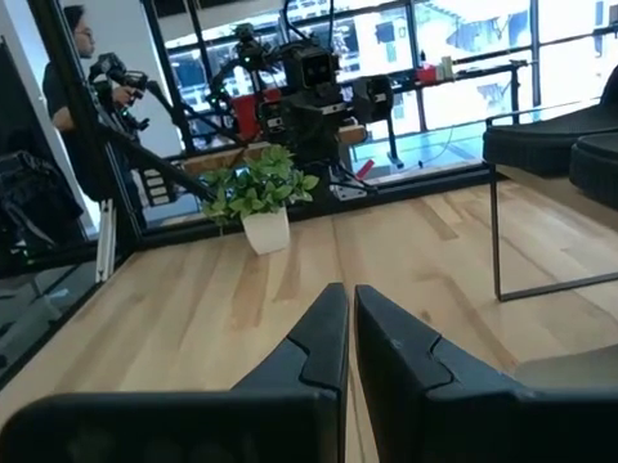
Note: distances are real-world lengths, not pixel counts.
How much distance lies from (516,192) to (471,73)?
160.84 inches

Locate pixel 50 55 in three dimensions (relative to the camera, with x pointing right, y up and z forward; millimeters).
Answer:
(-413, 281, 675)

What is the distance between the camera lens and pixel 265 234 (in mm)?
637

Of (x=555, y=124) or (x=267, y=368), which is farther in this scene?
(x=555, y=124)

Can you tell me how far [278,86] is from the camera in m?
0.622

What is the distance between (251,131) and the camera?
2.084 metres

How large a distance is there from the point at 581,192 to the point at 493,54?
4.560 meters

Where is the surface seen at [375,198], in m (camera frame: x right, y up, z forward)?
(0.122, 0.060, 0.765)

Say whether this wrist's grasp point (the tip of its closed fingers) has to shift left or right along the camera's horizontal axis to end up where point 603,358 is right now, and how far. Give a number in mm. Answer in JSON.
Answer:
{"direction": "right", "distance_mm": 200}

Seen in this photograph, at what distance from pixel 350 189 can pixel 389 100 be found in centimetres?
22.3

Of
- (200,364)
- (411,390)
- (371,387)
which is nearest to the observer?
(411,390)

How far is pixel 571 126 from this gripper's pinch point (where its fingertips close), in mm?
265

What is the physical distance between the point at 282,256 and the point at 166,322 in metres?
0.192

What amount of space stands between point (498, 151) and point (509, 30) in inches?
180.21

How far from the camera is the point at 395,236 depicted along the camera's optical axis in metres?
0.620

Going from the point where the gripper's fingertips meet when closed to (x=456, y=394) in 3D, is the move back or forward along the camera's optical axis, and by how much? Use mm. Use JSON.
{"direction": "back", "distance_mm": 55}

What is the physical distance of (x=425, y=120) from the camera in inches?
171.48

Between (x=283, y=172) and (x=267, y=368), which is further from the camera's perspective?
(x=283, y=172)

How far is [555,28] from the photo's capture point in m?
3.893

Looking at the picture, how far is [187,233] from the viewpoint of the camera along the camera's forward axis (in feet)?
2.594

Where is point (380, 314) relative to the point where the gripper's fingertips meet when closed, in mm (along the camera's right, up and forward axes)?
(1, 2, -25)

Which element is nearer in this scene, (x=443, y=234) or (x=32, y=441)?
(x=32, y=441)

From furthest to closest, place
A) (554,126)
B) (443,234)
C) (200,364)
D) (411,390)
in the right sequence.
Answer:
(443,234), (200,364), (554,126), (411,390)

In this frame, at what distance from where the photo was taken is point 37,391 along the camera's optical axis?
1.413ft

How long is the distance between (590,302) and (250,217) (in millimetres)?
429

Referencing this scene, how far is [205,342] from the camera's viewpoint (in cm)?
44.3

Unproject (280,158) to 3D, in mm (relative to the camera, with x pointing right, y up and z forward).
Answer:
(-41, 105, 606)
